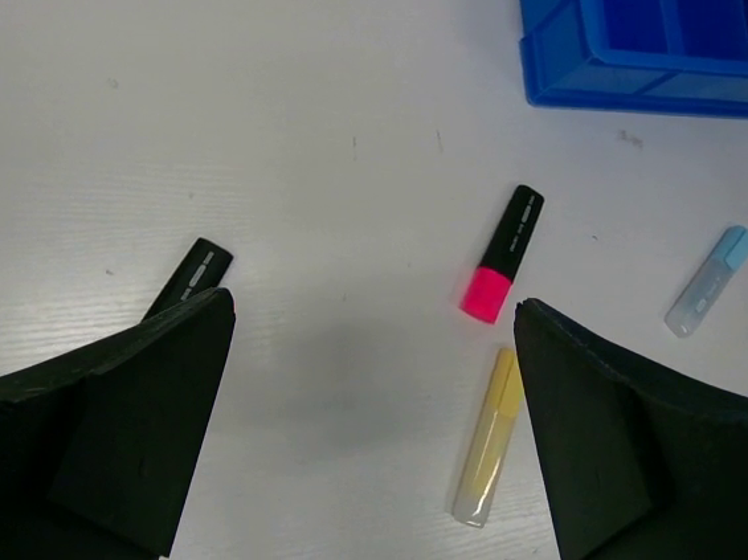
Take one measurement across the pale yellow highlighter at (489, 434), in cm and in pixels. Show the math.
Real span ≈ 2.4 cm
Opposite edges: (475, 430), (509, 440)
Span in pixels = √((509 − 475)² + (440 − 430)²) = 35 px
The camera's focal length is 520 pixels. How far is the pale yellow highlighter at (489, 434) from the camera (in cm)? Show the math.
Depth = focal length × real span / span in pixels = 520 × 2.4 / 35 = 35.7 cm
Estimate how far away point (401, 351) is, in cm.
34.7
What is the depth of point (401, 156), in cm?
36.7
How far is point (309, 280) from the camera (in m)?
0.335
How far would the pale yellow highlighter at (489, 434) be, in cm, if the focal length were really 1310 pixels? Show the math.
Depth = focal length × real span / span in pixels = 1310 × 2.4 / 35 = 89.8 cm
